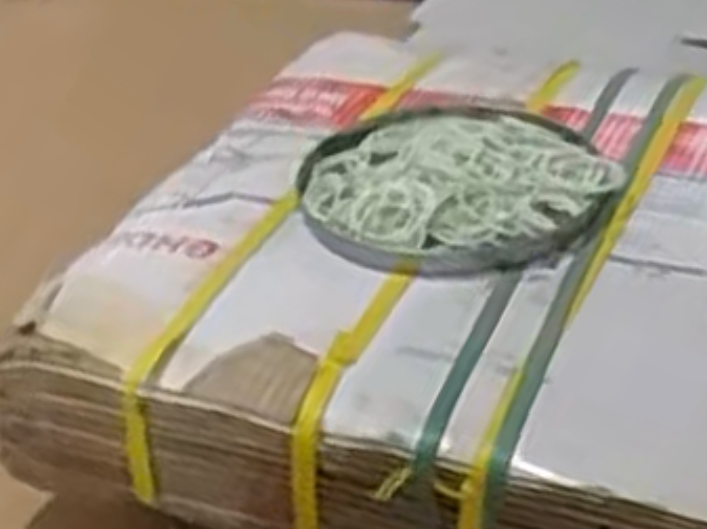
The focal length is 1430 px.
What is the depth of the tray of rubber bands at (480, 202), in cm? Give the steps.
Edge pixels: (295, 189), (623, 189)
True span ≈ 17.9 cm
Span in the image = 623 - 295 = 328 px
Depth = focal length · true span / span in the image = 1430 · 17.9 / 328 = 78.0 cm
